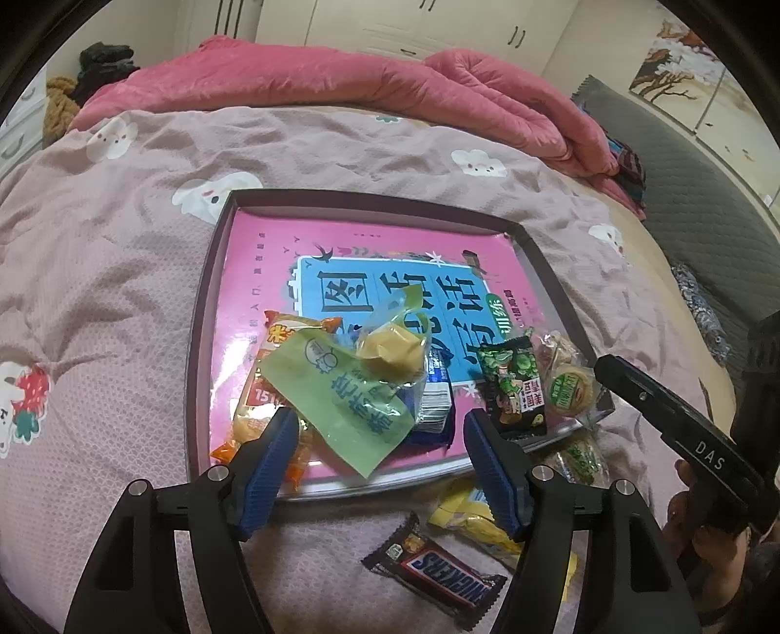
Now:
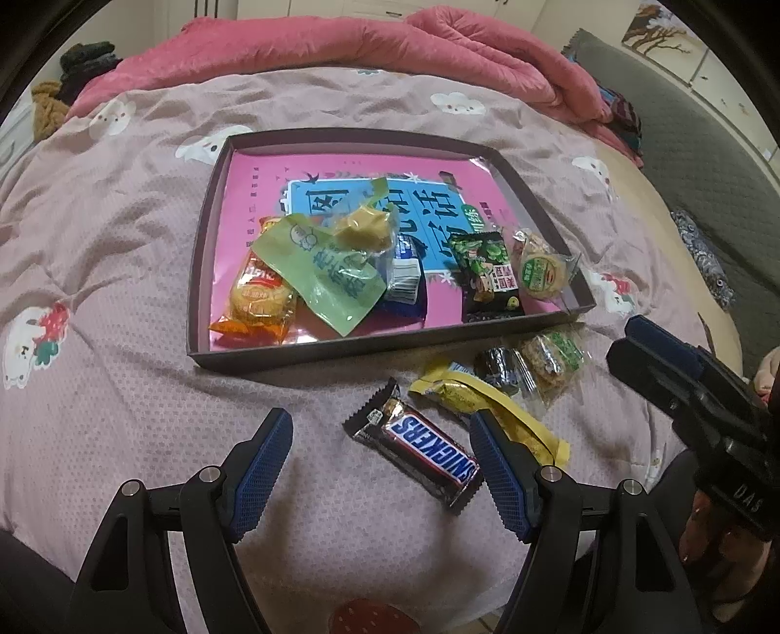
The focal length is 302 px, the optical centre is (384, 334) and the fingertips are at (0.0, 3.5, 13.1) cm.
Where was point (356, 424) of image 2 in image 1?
[374, 559]
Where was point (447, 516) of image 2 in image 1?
[458, 629]
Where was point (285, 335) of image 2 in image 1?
[299, 476]
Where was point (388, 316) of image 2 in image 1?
[412, 447]
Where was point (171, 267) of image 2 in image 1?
[162, 358]
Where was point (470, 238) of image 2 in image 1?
[500, 348]
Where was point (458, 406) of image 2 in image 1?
[479, 537]
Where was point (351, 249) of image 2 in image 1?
[378, 380]
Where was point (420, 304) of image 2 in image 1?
[446, 433]
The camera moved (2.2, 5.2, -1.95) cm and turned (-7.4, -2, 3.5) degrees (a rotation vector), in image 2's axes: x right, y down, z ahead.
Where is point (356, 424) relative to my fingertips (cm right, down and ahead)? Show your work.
In image 1: (374, 559)
Lens distortion: too large to triangulate
Estimated depth ≈ 16.0 cm
Right of the camera ≈ -1.5 cm
Down from the camera ≈ 5.0 cm
Offset = (right, down, depth) - fingertips = (-1.5, 5.0, 16.0) - (0.0, 3.5, 13.1) = (-1.5, 1.5, 2.9) cm
Between the fingers? no
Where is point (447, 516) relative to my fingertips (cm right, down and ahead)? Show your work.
In image 1: (458, 629)
Lens distortion: too large to triangulate
Estimated depth ≈ 14.8 cm
Right of the camera ≈ 3.7 cm
Down from the camera ≈ 10.5 cm
Offset = (right, down, depth) - fingertips = (3.7, 10.5, 14.8) - (0.0, 3.5, 13.1) = (3.7, 7.0, 1.7) cm
Between the fingers? no
